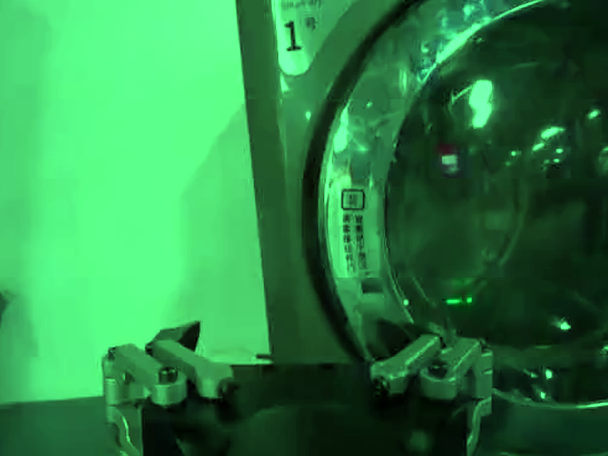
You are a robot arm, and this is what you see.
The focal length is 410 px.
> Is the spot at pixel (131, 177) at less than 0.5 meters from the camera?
no
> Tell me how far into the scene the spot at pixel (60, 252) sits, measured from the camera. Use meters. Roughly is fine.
1.2 meters
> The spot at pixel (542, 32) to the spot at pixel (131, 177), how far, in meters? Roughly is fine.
1.1 meters
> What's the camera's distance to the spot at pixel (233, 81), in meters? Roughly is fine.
1.2 meters
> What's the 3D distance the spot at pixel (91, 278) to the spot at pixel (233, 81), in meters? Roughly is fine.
0.8 meters
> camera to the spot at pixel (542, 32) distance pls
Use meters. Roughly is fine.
0.5 meters
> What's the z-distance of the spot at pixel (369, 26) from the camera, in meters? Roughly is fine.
0.5 meters
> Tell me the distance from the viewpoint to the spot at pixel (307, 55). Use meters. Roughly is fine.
0.5 meters
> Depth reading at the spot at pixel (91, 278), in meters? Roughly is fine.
1.2 meters
